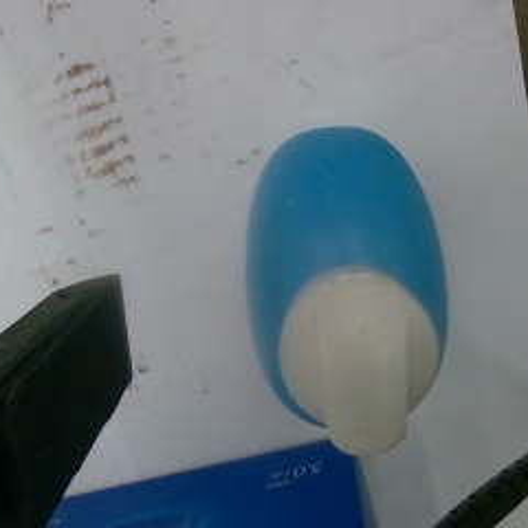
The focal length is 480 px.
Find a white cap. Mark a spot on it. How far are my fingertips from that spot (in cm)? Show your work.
Where the fingertips would meet: pixel (331, 297), depth ≈ 11.4 cm
White cap: pixel (359, 348), depth ≈ 8.6 cm
Forward = object depth - fingertip depth = 8.6 - 11.4 = -2.8 cm
Right of the fingertips ≈ 0.3 cm
Down from the fingertips ≈ 0.8 cm
Distance = √(forward² + right² + down²) = √((-2.8)² + 0.3² + 0.8²) = 2.9 cm
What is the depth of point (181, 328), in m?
0.294
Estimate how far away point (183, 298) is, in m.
0.290
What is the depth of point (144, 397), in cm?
30.3
